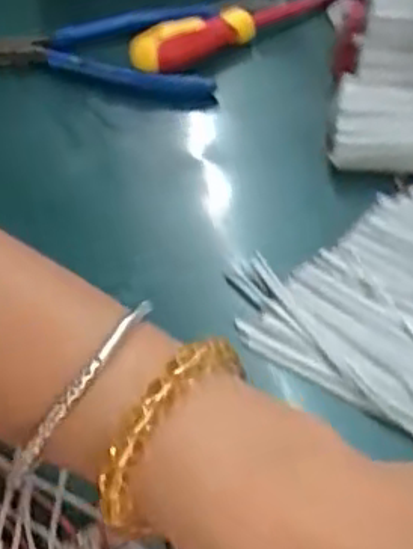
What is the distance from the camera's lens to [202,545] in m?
0.193

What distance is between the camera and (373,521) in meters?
0.185

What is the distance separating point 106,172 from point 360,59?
14.2 cm

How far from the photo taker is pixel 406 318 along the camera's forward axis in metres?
0.330

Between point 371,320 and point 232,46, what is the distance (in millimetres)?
220

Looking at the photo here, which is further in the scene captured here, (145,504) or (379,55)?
(379,55)

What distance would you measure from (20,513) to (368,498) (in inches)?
5.02

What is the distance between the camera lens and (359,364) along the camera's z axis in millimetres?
320

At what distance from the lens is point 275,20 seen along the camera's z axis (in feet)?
1.672

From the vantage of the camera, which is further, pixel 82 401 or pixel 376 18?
pixel 376 18

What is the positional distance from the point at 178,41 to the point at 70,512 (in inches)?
11.42

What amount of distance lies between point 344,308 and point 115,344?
0.144 meters

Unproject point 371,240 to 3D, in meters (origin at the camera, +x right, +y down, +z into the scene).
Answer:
(0.069, -0.014, 0.355)

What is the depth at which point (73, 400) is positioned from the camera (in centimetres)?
21.2

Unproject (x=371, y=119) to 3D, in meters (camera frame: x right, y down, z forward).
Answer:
(0.080, -0.075, 0.410)

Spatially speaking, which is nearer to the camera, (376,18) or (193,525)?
(193,525)

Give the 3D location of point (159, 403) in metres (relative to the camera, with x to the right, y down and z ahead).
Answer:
(-0.011, 0.031, 0.203)

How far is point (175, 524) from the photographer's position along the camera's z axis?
196 millimetres

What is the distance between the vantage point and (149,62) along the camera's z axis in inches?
17.96

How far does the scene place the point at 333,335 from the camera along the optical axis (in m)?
0.329

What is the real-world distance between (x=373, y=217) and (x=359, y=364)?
2.81 inches
